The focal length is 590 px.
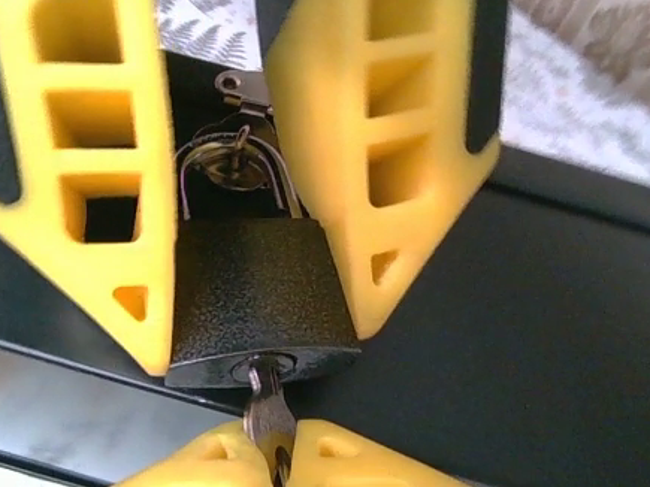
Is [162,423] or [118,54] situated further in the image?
[162,423]

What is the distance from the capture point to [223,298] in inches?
3.61

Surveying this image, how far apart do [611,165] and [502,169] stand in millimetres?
353

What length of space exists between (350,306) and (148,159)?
0.040m

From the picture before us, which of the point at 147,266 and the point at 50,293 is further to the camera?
the point at 50,293

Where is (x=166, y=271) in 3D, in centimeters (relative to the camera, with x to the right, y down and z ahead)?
(-2.2, 0.4, 8.0)

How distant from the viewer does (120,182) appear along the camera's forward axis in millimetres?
77

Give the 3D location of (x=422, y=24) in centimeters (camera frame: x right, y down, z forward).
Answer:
(1.4, -3.1, 8.4)

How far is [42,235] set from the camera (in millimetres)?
73

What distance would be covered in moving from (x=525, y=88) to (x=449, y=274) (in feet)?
1.334

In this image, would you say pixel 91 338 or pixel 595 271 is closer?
pixel 91 338

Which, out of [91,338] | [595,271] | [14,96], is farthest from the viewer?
[595,271]

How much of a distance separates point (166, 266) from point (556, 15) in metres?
0.574

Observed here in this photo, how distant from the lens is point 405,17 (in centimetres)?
8.6

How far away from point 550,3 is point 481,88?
1.783 feet

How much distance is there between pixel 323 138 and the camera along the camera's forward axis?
3.65 inches

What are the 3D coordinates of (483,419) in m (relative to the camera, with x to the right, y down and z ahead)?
(0.031, 0.034, 0.117)

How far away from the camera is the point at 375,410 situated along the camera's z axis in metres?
0.113

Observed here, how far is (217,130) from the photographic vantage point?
134 millimetres

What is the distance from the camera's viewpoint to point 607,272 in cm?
14.2

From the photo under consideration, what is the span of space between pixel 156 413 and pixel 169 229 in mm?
58

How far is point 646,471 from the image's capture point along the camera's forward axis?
0.120 meters

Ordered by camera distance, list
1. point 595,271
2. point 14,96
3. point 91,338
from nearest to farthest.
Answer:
1. point 14,96
2. point 91,338
3. point 595,271
